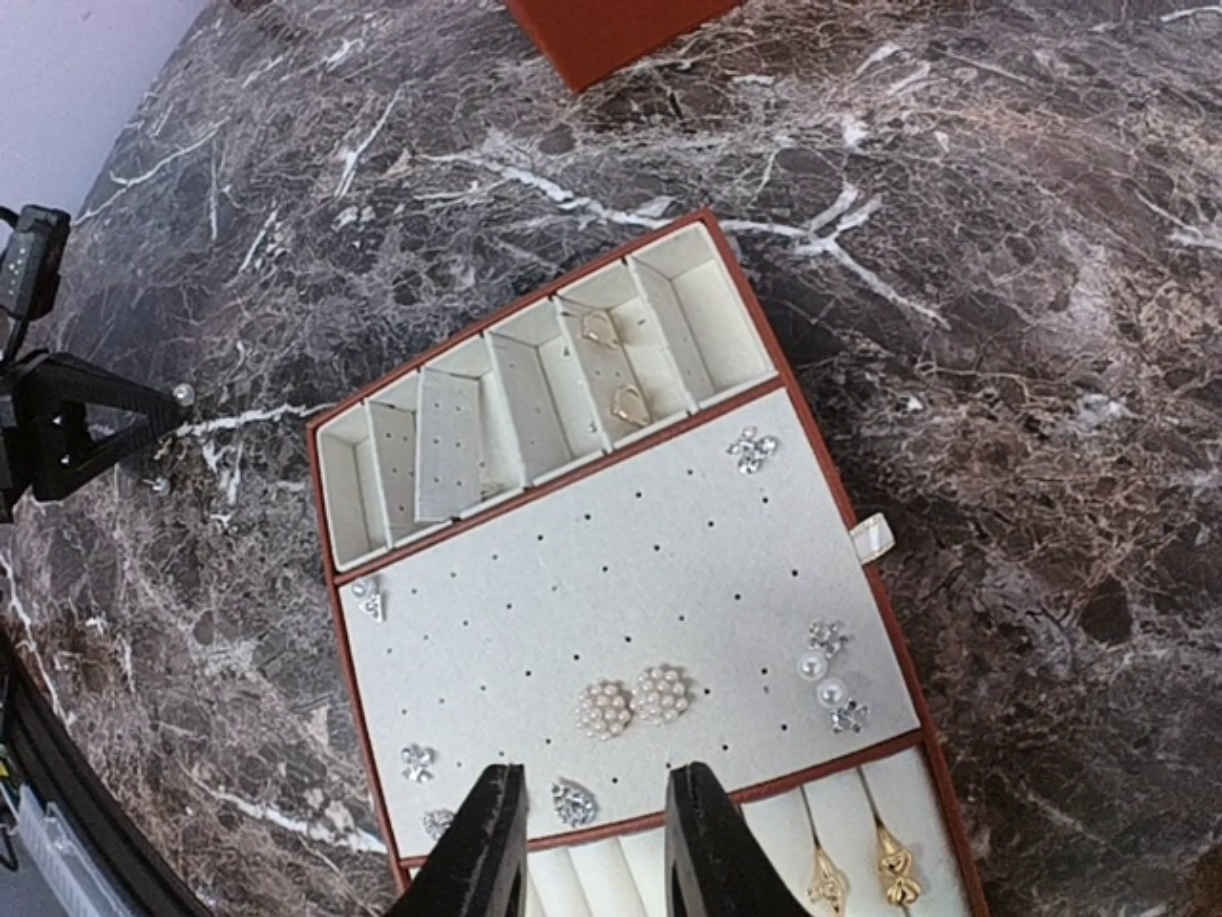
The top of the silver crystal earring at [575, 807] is 0.025 m above the tabletop.
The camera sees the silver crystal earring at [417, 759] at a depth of 0.168 m.
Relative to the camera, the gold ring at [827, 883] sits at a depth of 0.122 m.
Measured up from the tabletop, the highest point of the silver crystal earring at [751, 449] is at 0.025 m.
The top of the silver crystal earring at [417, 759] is 0.025 m above the tabletop.
